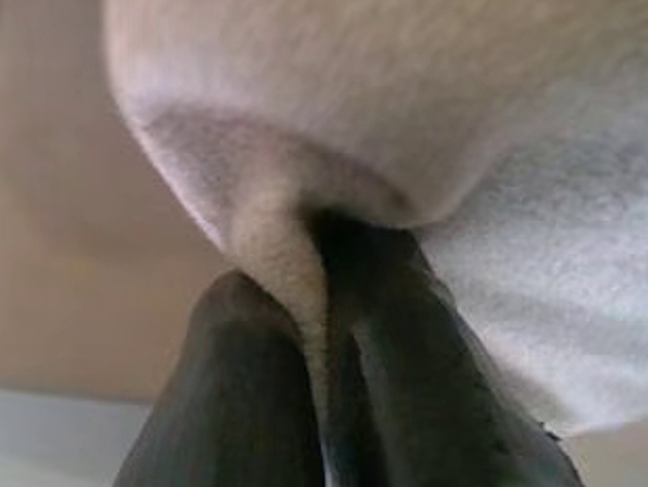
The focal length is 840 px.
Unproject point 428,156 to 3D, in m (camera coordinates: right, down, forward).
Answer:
(0.008, -0.007, 0.071)

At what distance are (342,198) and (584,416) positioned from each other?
7.1 cm

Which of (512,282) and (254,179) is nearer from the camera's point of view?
(254,179)

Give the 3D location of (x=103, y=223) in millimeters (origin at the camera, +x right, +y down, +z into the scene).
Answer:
(-232, -20, 868)

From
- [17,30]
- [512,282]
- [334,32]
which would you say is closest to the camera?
[334,32]

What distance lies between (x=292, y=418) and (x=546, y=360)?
0.06 m

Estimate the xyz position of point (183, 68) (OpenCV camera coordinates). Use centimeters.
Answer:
(-1.2, -1.5, 7.1)

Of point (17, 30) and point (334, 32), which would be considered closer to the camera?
point (334, 32)

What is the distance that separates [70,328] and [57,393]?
8.3 centimetres

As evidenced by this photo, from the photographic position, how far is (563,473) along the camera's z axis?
0.07 metres

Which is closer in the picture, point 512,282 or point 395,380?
point 395,380

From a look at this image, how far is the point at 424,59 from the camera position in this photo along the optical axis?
0.07 m

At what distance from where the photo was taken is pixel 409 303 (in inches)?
2.85

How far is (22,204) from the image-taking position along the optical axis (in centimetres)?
84.2

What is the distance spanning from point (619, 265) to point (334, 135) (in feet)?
0.12

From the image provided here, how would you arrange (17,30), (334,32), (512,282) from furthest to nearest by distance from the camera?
(17,30) > (512,282) > (334,32)

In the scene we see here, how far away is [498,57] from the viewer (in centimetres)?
6.5

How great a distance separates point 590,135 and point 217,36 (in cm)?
3.1

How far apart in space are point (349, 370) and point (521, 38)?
2.9 centimetres

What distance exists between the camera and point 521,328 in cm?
10.6

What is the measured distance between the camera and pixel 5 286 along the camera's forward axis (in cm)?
86.1

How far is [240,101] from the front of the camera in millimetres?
71

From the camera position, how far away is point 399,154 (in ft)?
0.23
